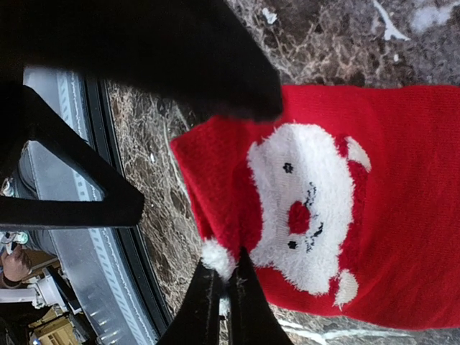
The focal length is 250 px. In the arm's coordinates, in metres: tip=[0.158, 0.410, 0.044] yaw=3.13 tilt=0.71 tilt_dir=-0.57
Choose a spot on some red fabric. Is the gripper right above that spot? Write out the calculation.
Red fabric: pixel (399, 253)
Going straight down, the gripper lands at: (270, 226)
Offset right in the picture ≈ 0.055 m
Offset up in the picture ≈ 0.008 m, ignoring height (the point only appears below the landing spot because of the viewpoint)
Picture right, in the arm's axes = (cos(yaw), sin(yaw)) = (cos(3.13), sin(3.13)) = (-1.000, 0.012)
Picture up, in the arm's axes = (-sin(yaw), cos(yaw)) = (-0.012, -1.000)
Move = offset right · picture right + offset up · picture up = 0.055 · (-1.000, 0.012) + 0.008 · (-0.012, -1.000) = (-0.055, -0.007) m
Target = tip + move = (0.158, 0.410) + (-0.055, -0.007) = (0.103, 0.403) m
Length of the move = √((-0.055)² + (-0.007)²) = 0.055 m
Lined up (within 0.02 m)? 0.055 ≥ 0.02, so no
